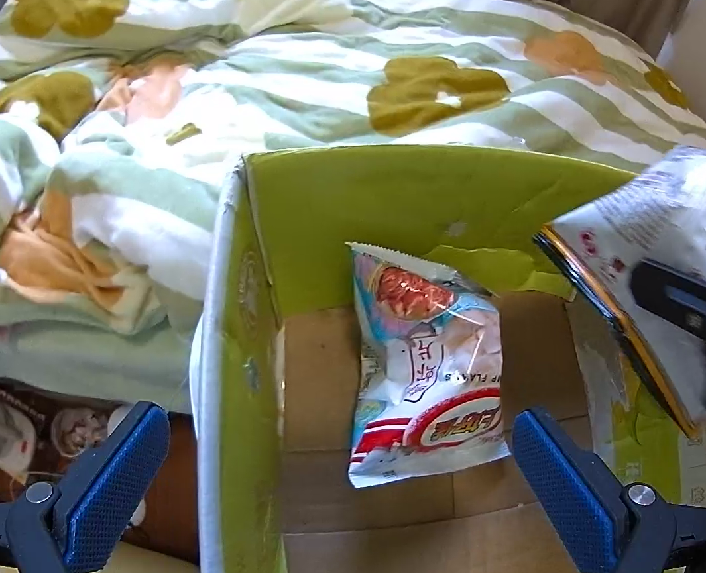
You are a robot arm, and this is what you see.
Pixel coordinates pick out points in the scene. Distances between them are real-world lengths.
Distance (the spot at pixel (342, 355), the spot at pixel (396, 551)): 0.132 meters
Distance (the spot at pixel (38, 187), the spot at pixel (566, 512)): 0.625 meters
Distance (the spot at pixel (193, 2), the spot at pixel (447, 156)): 0.740 meters
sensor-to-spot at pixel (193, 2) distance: 0.613 meters
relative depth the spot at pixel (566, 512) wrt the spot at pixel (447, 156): -0.116 meters
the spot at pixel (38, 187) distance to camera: 0.425 meters
